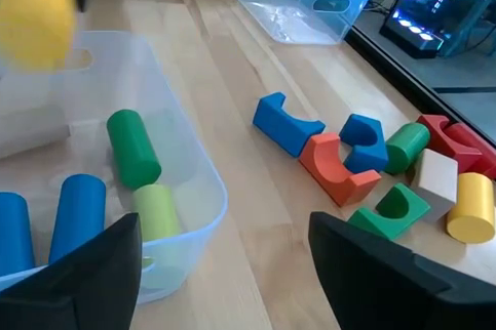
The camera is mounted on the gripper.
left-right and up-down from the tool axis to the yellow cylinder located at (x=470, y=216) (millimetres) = 203 right and 65 down
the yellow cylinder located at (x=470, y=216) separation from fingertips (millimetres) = 255
